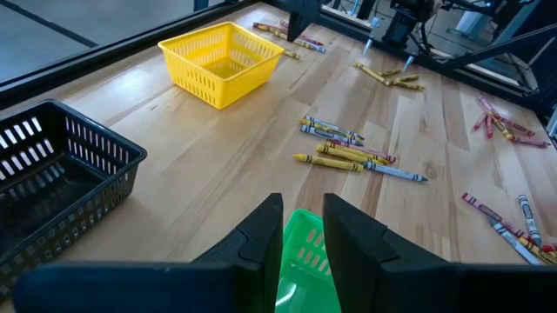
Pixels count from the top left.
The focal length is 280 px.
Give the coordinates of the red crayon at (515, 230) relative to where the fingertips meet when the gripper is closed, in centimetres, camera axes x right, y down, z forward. (28.2, 7.0, 23.6)
